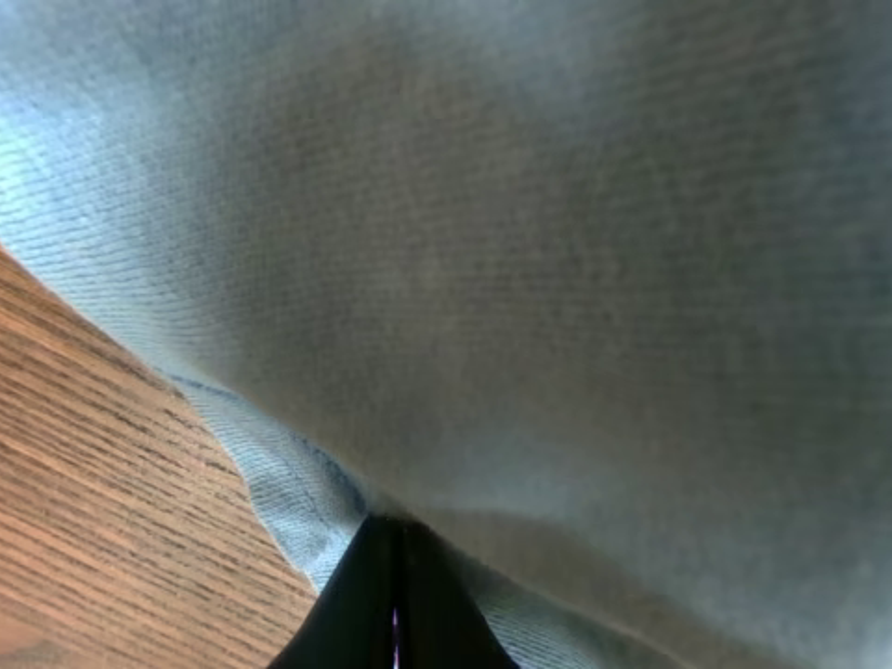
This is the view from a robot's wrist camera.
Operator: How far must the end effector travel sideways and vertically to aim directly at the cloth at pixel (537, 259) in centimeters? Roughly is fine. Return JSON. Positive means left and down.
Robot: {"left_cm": -2, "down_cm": -5}
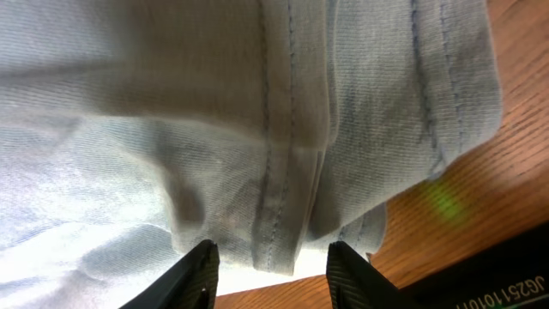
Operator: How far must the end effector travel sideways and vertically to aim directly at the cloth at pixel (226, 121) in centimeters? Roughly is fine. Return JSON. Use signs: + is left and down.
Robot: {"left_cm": 1, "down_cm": -5}
